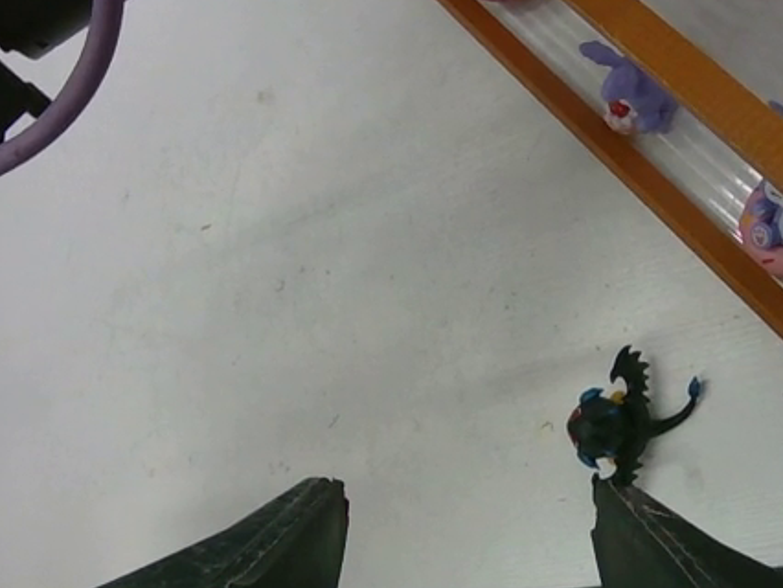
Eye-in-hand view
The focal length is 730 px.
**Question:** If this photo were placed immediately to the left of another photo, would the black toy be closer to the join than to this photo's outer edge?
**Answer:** yes

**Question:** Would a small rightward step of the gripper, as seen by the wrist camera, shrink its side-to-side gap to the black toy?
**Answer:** yes

